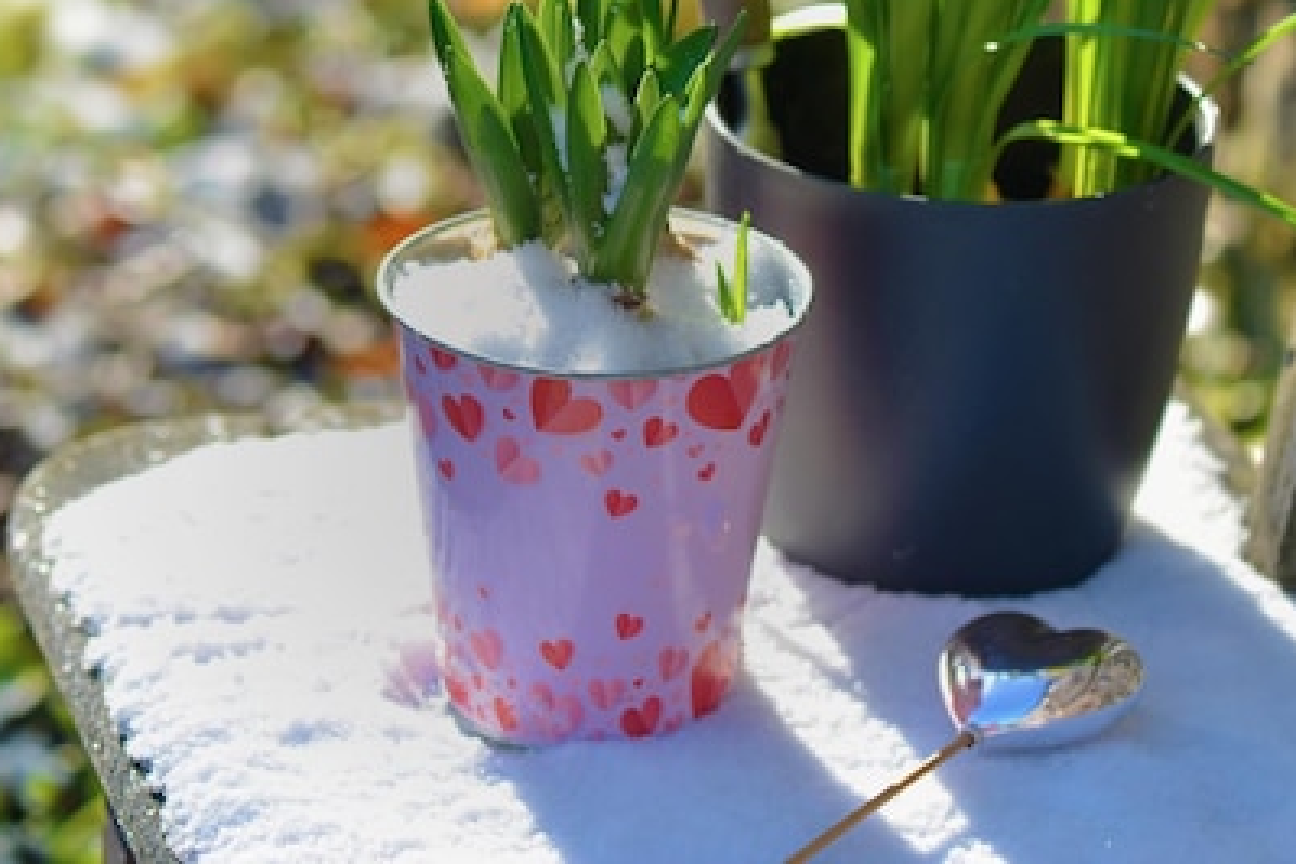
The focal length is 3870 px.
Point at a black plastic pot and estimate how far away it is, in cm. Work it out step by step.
Location: (963, 349)
Edge pixels: (820, 30), (1060, 583)
Size in the image = sqrt((1060 - 820)^2 + (583 - 30)^2) = 603 px
Real size ≈ 15.9 cm
Depth = focal length * real size / size in the image = 3870 * 15.9 / 603 = 102.0 cm
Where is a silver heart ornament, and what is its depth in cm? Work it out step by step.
Location: (1034, 680)
Edge pixels: (940, 677), (1141, 683)
Size in the image = sqrt((1141 - 940)^2 + (683 - 677)^2) = 201 px
Real size ≈ 5.1 cm
Depth = focal length * real size / size in the image = 3870 * 5.1 / 201 = 98.2 cm
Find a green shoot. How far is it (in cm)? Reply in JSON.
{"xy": [586, 118], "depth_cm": 93.2}
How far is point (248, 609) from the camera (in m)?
1.04
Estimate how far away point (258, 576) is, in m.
1.06
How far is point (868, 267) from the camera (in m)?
1.01
